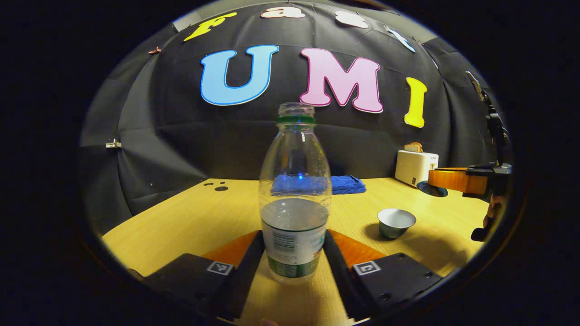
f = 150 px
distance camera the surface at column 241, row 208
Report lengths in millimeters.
352 millimeters

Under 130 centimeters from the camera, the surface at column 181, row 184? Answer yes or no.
Yes

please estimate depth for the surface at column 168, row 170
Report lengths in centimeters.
52.5 centimeters

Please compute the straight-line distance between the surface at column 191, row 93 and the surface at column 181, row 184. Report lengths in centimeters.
47.1 centimeters

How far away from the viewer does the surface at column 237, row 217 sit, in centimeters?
30.5 centimeters

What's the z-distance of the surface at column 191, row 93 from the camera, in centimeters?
42.1 centimeters

